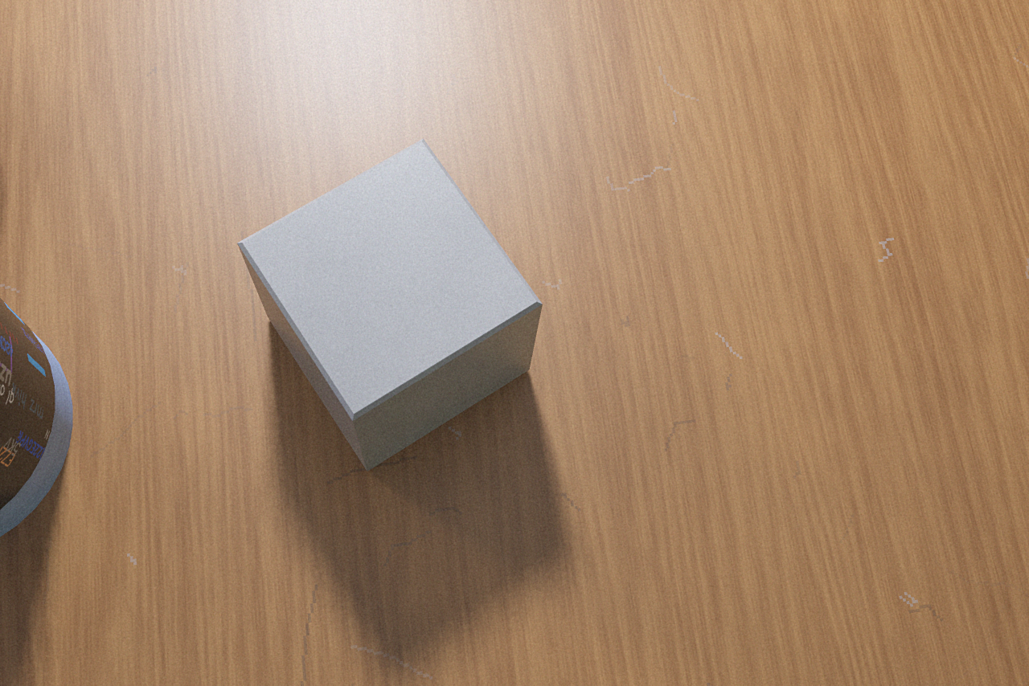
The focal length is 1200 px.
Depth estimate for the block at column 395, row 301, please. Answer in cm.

27.0 cm

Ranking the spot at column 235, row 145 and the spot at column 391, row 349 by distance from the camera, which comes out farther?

The spot at column 235, row 145

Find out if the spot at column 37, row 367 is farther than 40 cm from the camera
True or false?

False

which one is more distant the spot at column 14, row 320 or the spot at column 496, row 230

The spot at column 496, row 230

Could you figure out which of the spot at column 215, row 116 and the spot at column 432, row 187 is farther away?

The spot at column 215, row 116

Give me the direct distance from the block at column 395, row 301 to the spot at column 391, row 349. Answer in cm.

1.1 cm

